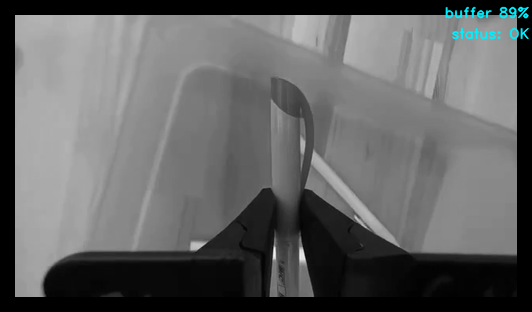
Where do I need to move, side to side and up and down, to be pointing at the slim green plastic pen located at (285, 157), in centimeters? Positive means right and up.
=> (-0.4, 2.4)
